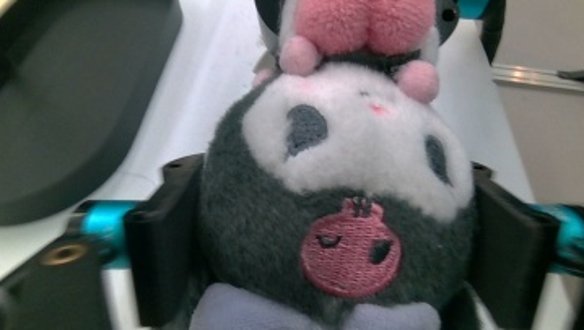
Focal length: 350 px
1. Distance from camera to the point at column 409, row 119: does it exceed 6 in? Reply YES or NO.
NO
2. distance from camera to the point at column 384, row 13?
Depth: 6.7 cm.
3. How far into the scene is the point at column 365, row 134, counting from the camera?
I'd say 6.0 cm.
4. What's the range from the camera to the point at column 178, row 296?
I'd say 7.0 cm.
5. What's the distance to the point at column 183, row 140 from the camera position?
Its depth is about 27.7 cm.
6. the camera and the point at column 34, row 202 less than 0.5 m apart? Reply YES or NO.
YES
